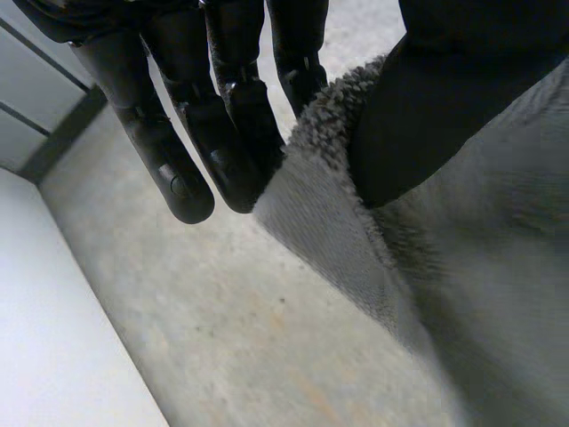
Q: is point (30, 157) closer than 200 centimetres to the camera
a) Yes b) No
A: a
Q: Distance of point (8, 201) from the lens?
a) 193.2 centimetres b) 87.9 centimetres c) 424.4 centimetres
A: b
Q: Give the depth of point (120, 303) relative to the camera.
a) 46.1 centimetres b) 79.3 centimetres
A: b
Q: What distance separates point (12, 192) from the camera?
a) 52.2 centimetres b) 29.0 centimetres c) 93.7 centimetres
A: c
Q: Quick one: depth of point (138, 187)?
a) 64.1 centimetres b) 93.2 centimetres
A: b
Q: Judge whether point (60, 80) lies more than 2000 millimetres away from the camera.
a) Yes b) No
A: b
